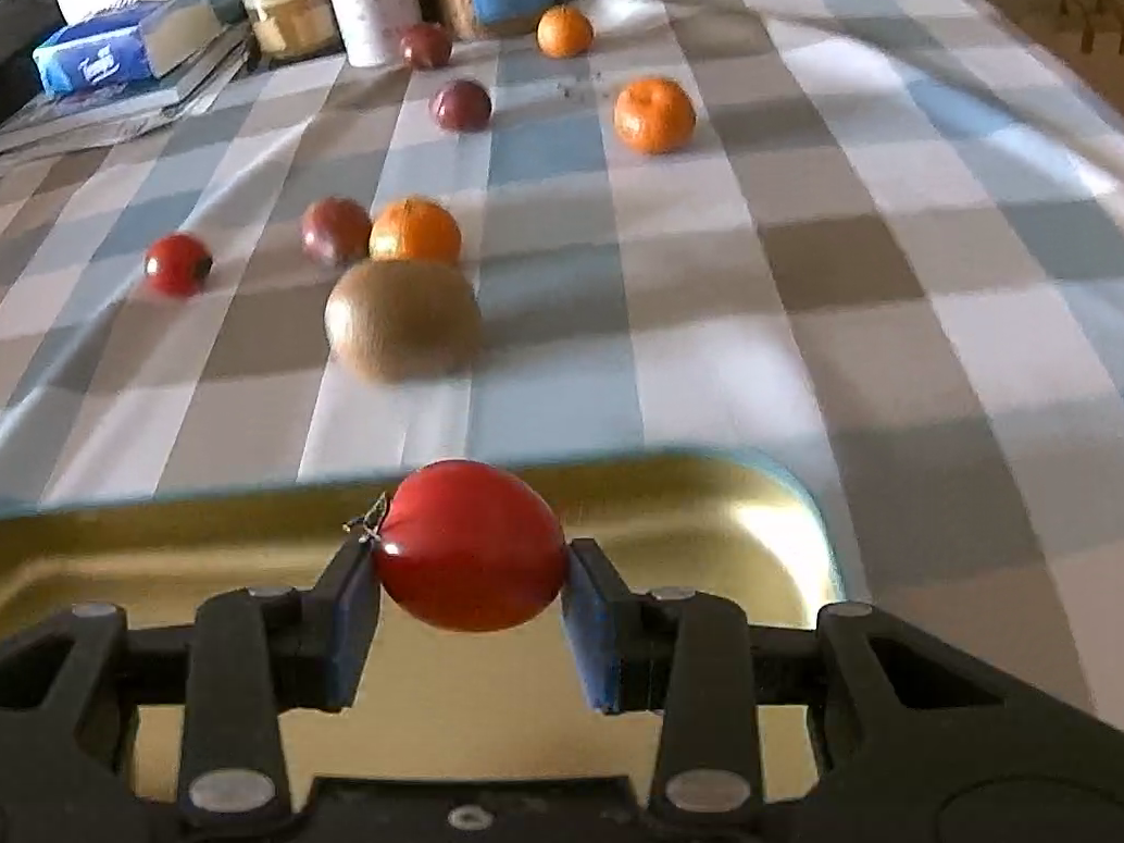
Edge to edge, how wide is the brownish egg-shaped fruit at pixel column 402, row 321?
That'd be about 6 cm.
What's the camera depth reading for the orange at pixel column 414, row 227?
It's about 36 cm away.
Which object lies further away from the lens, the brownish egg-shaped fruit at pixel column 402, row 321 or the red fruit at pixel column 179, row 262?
The red fruit is farther.
